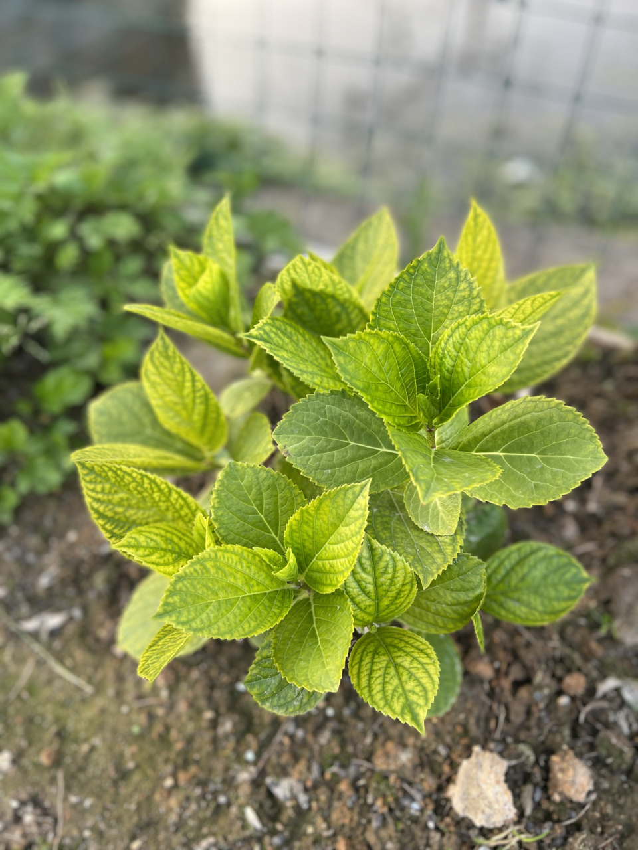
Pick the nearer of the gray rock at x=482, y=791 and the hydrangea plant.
the hydrangea plant
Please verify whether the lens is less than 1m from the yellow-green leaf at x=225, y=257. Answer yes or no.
yes
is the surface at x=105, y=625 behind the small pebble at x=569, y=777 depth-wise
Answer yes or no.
yes
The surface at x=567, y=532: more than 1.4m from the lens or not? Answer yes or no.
no
